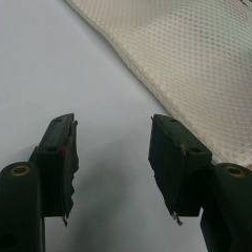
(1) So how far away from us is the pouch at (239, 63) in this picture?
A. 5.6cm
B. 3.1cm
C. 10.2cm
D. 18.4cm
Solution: D. 18.4cm
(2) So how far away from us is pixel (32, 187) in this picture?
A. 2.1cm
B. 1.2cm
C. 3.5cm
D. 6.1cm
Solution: D. 6.1cm
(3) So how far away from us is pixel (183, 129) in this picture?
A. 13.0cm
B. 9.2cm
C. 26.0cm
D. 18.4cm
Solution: B. 9.2cm
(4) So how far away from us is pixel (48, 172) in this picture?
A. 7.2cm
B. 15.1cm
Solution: A. 7.2cm
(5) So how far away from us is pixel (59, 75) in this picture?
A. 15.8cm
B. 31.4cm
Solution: A. 15.8cm
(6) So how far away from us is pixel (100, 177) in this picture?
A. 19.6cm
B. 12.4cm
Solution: B. 12.4cm
